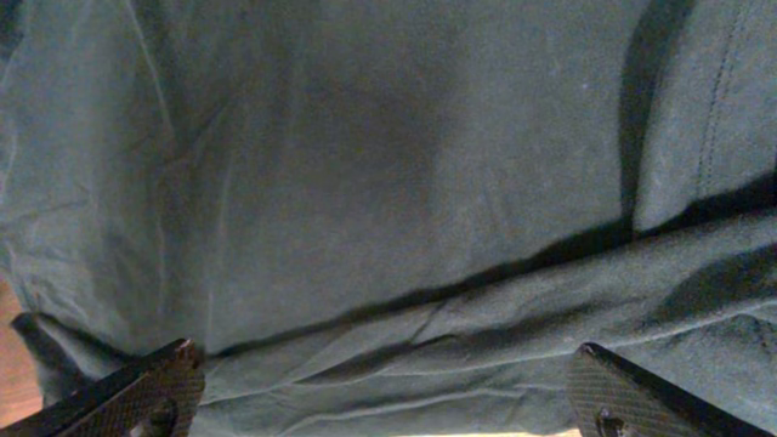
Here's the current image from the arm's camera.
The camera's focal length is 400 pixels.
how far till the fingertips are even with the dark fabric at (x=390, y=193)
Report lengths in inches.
5.7
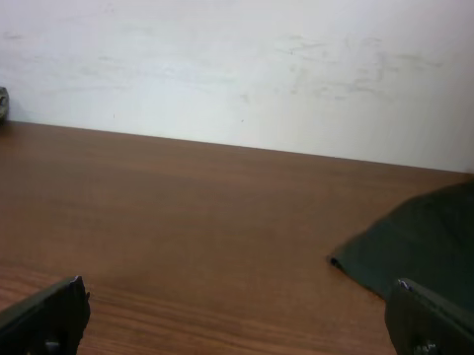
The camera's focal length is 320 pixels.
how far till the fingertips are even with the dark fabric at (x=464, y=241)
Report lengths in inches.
10.2
